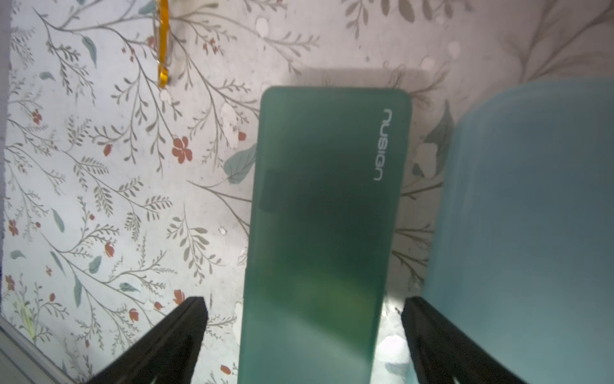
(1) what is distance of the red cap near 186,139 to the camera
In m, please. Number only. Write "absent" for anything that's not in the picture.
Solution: absent
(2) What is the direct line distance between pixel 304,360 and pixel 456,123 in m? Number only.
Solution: 0.136
